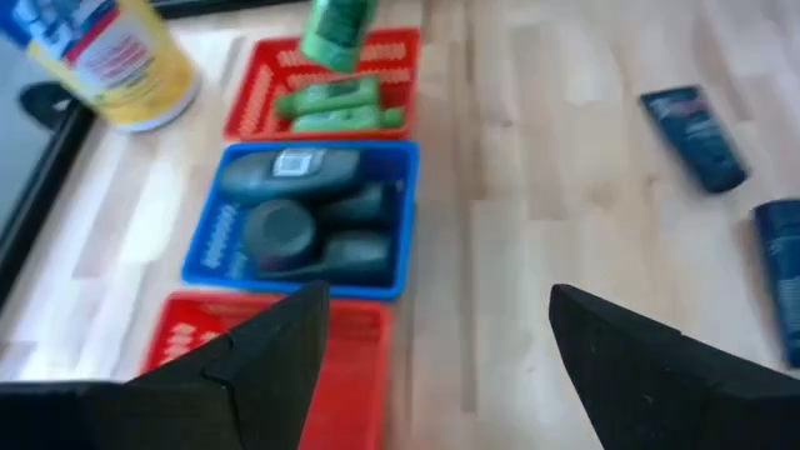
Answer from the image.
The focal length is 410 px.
Input: how far till the fingertips are even with the cap located at [393, 119]
(in inches) A rough figure will do.
Output: I'd say 10 in.
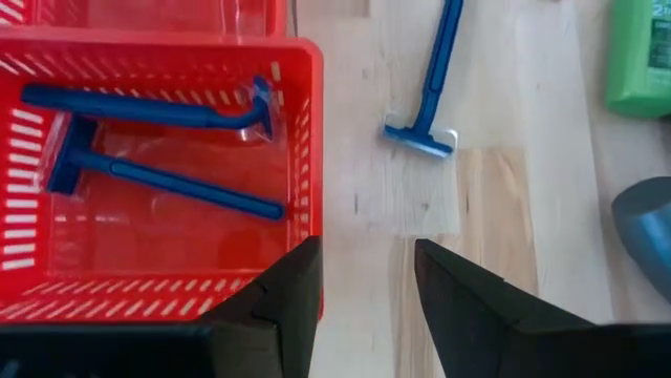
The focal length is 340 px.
Input: how far till the fingertips are even with the bright green bottle
(in inches) A rough figure will do.
Output: I'd say 4 in.
